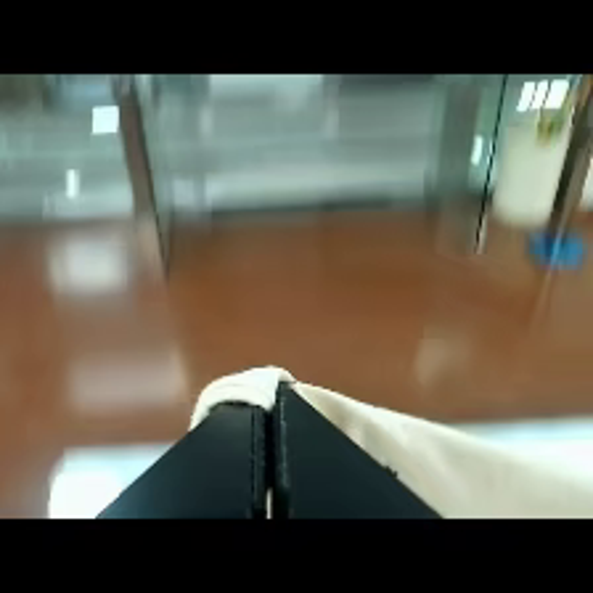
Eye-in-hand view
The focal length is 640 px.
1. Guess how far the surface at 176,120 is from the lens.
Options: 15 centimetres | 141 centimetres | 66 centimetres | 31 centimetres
141 centimetres
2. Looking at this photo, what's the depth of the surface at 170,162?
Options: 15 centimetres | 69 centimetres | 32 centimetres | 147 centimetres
147 centimetres
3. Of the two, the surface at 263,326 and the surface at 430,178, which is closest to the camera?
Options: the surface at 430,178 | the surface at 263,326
the surface at 263,326
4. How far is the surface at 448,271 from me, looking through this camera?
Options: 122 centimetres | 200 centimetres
122 centimetres
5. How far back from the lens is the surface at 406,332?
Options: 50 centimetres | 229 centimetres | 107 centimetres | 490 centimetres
107 centimetres
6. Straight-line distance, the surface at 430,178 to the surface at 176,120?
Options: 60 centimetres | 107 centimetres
60 centimetres
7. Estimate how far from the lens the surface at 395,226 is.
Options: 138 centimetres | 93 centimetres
138 centimetres
